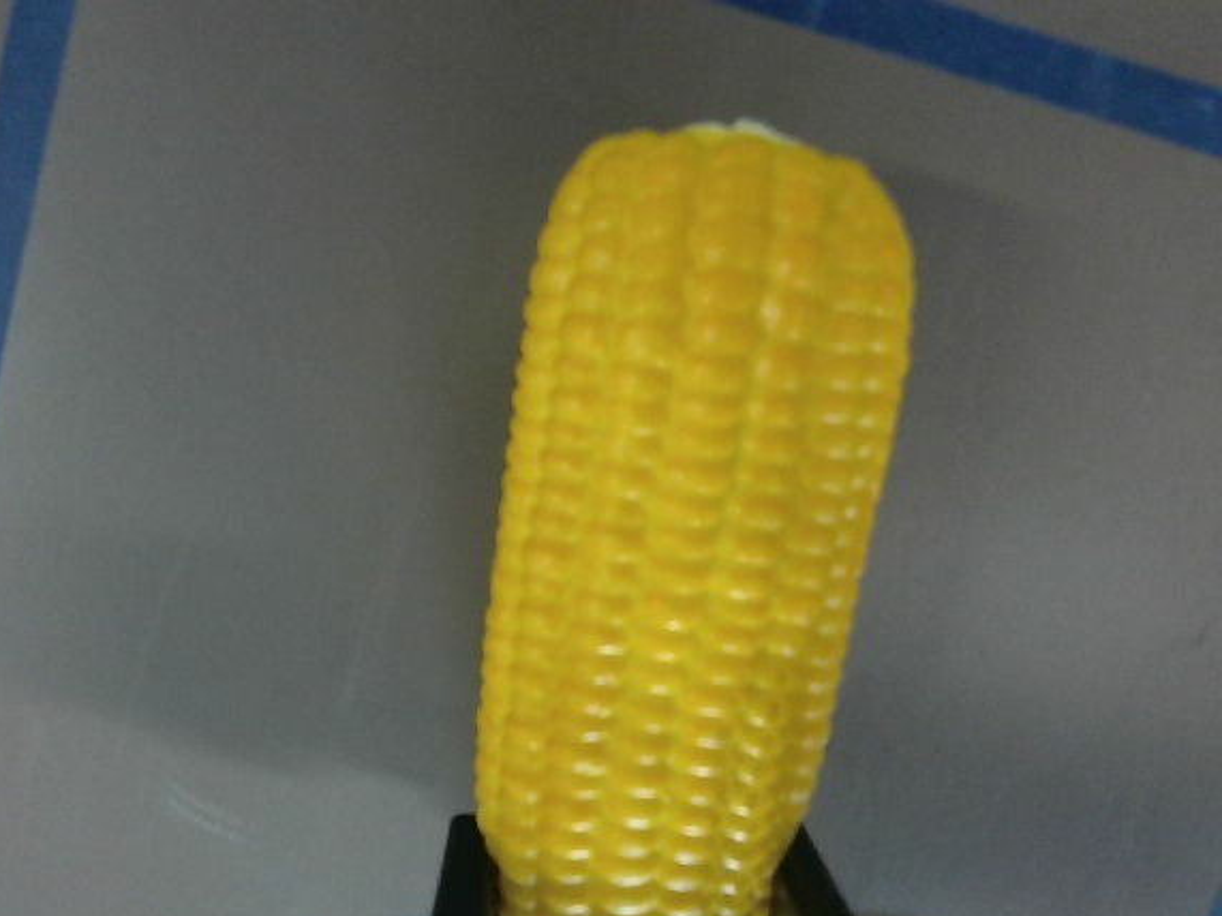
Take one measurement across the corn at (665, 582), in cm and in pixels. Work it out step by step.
Real size ≈ 4.6 cm
Endpoints: (495, 560), (854, 607)
Size in pixels = √((854 − 495)² + (607 − 560)²) = 362 px
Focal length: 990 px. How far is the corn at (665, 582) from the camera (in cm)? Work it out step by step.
Distance from the camera = focal length × real size / size in pixels = 990 × 4.6 / 362 = 12.6 cm
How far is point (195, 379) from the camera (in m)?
0.17
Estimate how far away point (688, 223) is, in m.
0.11
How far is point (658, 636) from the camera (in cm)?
12.0
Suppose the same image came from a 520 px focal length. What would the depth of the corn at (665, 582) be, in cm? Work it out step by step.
Distance from the camera = focal length × real size / size in pixels = 520 × 4.6 / 362 = 6.6 cm
